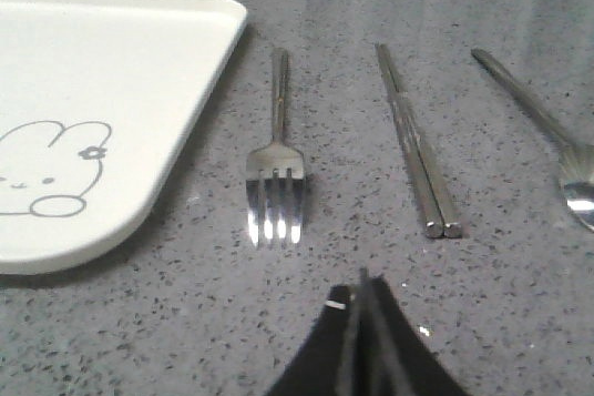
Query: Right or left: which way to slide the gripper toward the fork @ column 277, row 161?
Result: Left.
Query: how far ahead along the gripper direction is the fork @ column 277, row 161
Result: 117 millimetres.
